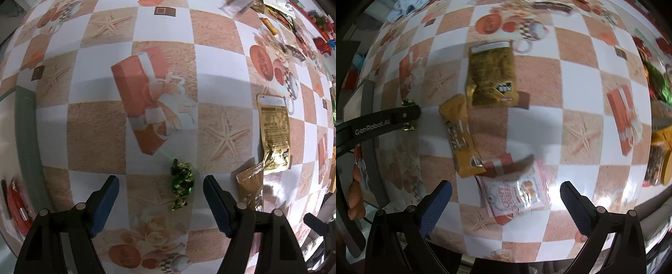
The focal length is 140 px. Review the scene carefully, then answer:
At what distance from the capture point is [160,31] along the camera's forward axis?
0.110 m

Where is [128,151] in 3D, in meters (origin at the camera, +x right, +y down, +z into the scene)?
(-0.032, 0.012, 0.111)

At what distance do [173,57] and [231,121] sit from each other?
3.04 inches

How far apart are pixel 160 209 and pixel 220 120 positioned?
0.315 ft

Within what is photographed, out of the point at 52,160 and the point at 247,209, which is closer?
the point at 247,209

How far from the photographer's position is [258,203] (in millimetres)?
115

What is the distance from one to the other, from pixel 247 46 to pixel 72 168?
227 mm

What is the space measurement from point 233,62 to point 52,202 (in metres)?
0.244

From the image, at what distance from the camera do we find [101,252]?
0.111 meters

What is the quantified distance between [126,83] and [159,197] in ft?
0.334

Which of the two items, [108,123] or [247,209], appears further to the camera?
[108,123]

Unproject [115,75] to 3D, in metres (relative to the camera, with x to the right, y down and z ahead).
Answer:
(-0.045, -0.054, 0.108)

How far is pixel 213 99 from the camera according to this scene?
116 mm

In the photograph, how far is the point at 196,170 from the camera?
11.7 cm

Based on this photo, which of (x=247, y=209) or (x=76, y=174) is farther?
(x=76, y=174)

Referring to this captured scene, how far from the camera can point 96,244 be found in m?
0.110

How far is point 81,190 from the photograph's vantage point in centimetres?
10.8

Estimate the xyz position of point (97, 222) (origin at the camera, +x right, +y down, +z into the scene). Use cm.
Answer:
(-4.0, 4.9, 6.2)

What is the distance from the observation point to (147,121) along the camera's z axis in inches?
4.40

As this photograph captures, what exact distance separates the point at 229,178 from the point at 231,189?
1.2 cm

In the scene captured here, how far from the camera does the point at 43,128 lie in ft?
0.325
